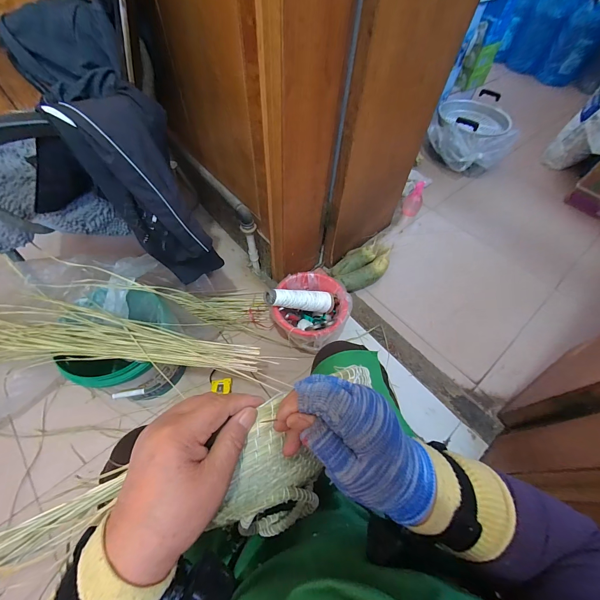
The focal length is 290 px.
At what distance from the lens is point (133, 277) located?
75.3 centimetres

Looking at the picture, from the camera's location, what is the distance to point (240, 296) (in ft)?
3.44

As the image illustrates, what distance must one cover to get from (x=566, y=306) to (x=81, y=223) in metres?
1.59

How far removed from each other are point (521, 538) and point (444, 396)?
733 mm

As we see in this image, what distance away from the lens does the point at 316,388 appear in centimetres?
20.7

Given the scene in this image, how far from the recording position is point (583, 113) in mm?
1508

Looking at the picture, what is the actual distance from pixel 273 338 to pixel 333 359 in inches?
17.31

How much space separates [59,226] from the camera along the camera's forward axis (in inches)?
26.67

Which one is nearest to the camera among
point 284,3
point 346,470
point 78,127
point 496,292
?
point 346,470

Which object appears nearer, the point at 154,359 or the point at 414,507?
the point at 414,507

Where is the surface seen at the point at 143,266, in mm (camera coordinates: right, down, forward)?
(-435, -92, 803)

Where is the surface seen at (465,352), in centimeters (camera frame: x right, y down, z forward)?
(58.1, 18.5, 101.3)

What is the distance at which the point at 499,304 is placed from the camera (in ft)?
3.47

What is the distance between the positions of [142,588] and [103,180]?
64.1cm

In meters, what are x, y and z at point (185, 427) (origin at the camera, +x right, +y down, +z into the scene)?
(-0.078, 0.087, 0.197)

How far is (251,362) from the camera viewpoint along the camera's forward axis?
0.68 meters

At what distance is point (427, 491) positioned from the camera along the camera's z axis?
0.713ft

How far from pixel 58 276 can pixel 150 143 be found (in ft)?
1.73

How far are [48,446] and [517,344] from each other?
1.49 metres

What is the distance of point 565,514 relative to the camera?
26.6 centimetres

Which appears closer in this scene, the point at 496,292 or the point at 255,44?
the point at 255,44

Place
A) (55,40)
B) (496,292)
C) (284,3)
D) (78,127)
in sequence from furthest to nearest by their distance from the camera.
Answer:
(496,292)
(55,40)
(78,127)
(284,3)

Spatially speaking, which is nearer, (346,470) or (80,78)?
(346,470)
